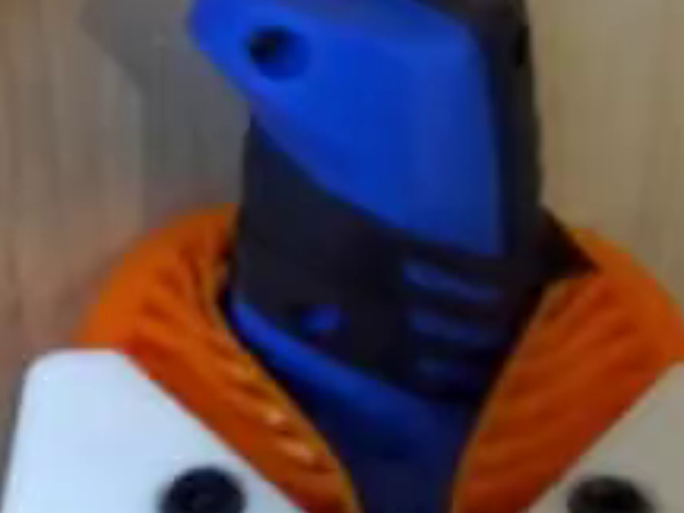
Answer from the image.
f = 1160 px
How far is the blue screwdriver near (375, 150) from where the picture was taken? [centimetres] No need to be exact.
17 centimetres
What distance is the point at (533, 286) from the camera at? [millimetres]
171 millimetres
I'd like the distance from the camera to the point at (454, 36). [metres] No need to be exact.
0.16 metres
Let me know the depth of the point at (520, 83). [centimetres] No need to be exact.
17 centimetres
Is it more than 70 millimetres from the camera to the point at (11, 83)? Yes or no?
Yes
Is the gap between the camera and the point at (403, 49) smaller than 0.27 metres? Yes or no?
Yes
